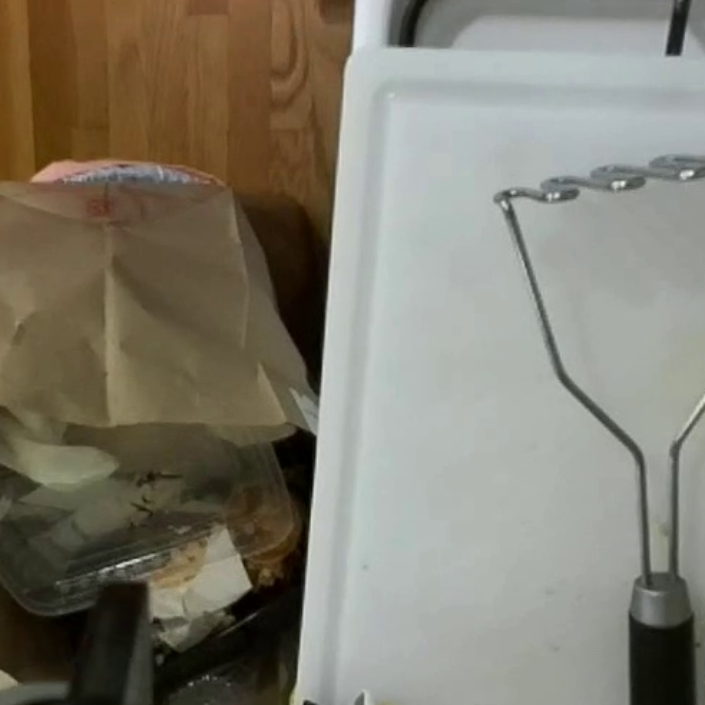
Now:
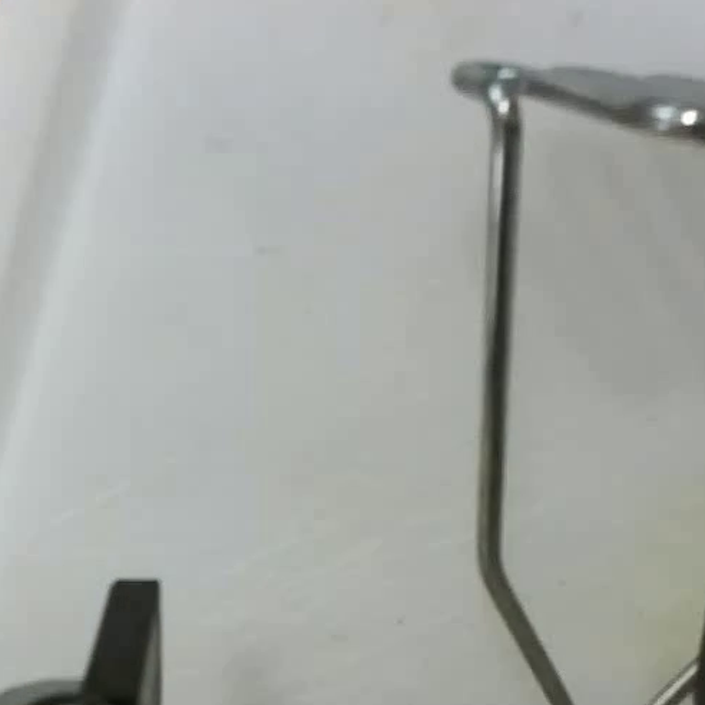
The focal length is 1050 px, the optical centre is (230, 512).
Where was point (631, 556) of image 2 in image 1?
[649, 374]
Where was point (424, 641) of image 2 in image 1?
[562, 437]
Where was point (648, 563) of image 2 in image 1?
[659, 376]
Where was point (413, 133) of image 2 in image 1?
[492, 220]
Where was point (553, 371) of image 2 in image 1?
[583, 298]
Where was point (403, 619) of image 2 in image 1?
[548, 428]
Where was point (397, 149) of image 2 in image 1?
[488, 227]
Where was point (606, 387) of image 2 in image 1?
[609, 299]
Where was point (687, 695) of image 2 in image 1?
[703, 438]
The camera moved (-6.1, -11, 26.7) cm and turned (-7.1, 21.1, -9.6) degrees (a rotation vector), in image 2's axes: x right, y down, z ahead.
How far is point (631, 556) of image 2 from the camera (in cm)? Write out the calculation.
Same point in image 1: (649, 374)
Lens distortion: small
With the camera's turn undone = (649, 374) rotated by (7.1, -21.1, 9.6) degrees = (274, 291)
Parallax in x = 274 − 631 = -357 px
Pixels from centre = 274 − 230 = 44 px
Depth = (focal length × move right − pixels from centre × move ahead) ÷ parallax = (1050 × (-6.1) − 44 × 26.7) ÷ (-357) = (-6405 − 1174.8) ÷ (-357) = -7579.8 ÷ (-357) = 21.2 cm
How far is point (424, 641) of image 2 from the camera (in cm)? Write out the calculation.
Same point in image 1: (562, 437)
Lens distortion: small
With the camera's turn undone = (562, 437) rotated by (7.1, -21.1, 9.6) degrees = (186, 333)
Parallax in y = 333 − 641 = -308 px
Pixels from centre = 333 − 512 = -179 px
Depth = (focal length × move down − pixels from centre × move ahead) ÷ parallax = (1050 × (-11) − (-179) × 26.7) ÷ (-308) = (-11550 − (-4779.3)) ÷ (-308) = -6770.7 ÷ (-308) = 22.0 cm
